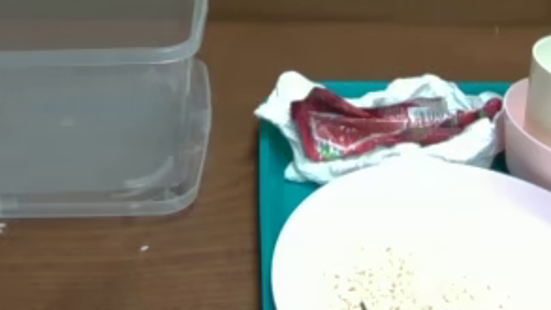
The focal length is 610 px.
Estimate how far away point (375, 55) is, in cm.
55.4
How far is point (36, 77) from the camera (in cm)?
32.9
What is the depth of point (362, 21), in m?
0.619
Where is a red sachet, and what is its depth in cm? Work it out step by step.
Position in the image: (346, 130)
Endpoints: (294, 124), (471, 124)
Span in pixels = 471 - 294 = 177 px
Real span ≈ 11.6 cm
Distance = focal length · real span / span in pixels = 610 · 11.6 / 177 = 40.0 cm
